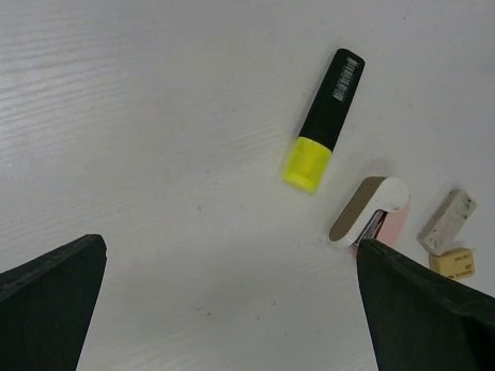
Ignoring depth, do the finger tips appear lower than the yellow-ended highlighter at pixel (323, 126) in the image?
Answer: Yes
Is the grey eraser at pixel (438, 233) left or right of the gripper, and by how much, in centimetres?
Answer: 15.6 centimetres right
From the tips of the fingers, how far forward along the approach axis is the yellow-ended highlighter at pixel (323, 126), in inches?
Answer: 5.5 inches
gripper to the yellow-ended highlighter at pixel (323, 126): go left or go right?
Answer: Right
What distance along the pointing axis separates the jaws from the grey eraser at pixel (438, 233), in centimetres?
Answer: 10.2 centimetres
